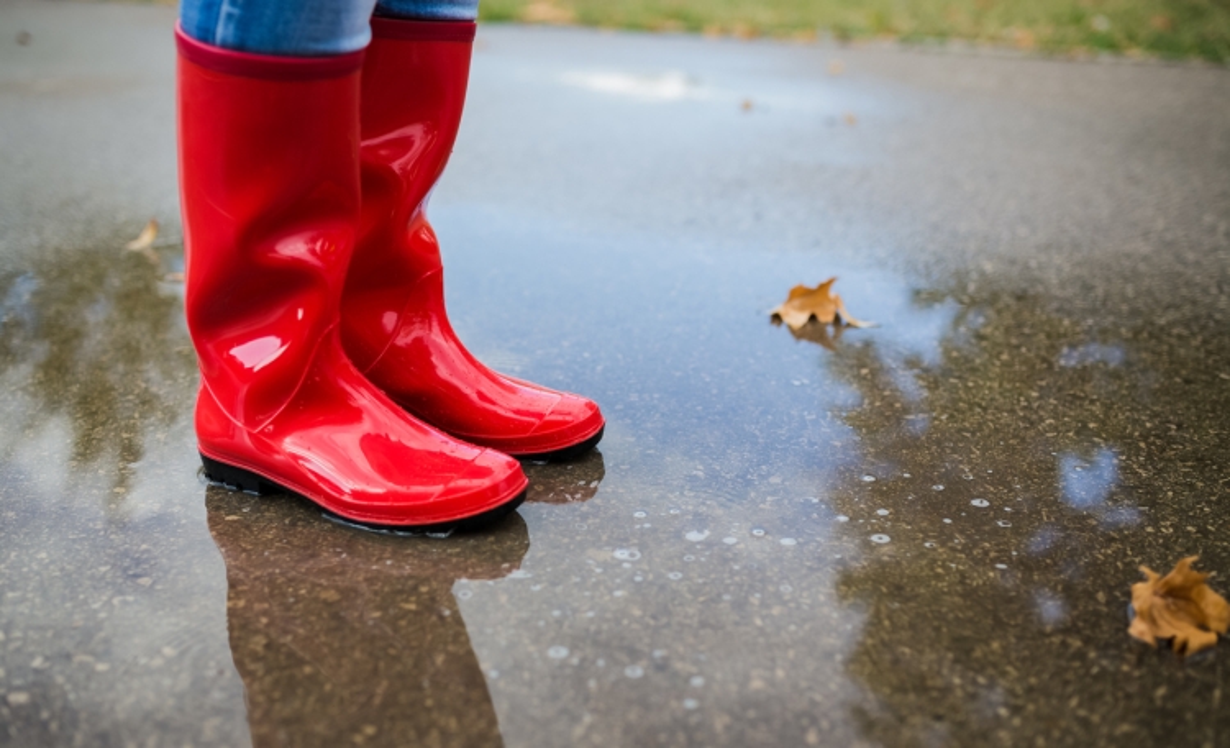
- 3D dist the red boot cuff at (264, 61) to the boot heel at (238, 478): 0.35 metres.
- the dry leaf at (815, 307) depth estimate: 1.79 metres.
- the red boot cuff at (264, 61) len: 0.13 metres.
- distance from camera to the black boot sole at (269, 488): 1.32 metres.
